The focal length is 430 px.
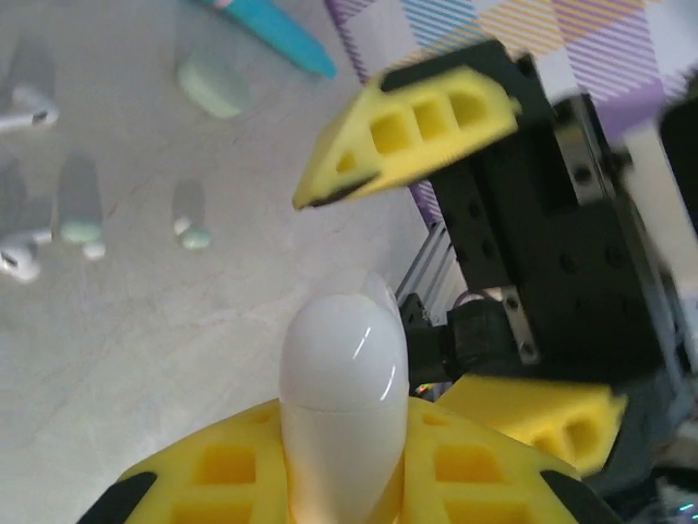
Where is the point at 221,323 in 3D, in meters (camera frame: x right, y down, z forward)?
(-0.089, 0.044, 0.315)

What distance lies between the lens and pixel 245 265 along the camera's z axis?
13.73 inches

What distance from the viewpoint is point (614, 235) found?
0.410 ft

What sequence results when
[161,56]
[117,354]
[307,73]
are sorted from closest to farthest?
1. [117,354]
2. [161,56]
3. [307,73]

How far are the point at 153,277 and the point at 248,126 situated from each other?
0.589 ft

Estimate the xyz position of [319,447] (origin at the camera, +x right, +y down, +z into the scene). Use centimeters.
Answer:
(-0.3, 2.7, 6.2)

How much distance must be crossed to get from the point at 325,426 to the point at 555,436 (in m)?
0.083

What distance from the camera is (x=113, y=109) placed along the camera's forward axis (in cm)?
28.5

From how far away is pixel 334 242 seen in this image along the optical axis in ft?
1.509

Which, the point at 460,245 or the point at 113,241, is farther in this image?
the point at 113,241

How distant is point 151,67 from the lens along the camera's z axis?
0.319 m

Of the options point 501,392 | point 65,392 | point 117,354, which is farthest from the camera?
point 117,354

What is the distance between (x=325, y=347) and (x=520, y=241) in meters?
0.115

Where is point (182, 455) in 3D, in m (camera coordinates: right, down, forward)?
(-0.024, 0.029, 0.065)

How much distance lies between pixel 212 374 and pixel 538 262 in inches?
9.09

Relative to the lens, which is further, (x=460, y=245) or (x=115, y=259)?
(x=115, y=259)

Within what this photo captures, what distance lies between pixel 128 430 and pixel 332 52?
0.505 m

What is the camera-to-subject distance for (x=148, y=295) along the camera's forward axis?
0.275m

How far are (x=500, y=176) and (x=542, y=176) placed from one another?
0.047 feet

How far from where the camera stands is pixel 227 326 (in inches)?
12.53

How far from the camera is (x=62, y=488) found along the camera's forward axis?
212 millimetres

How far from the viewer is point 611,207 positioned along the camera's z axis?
124mm

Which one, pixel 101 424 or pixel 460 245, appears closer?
pixel 460 245
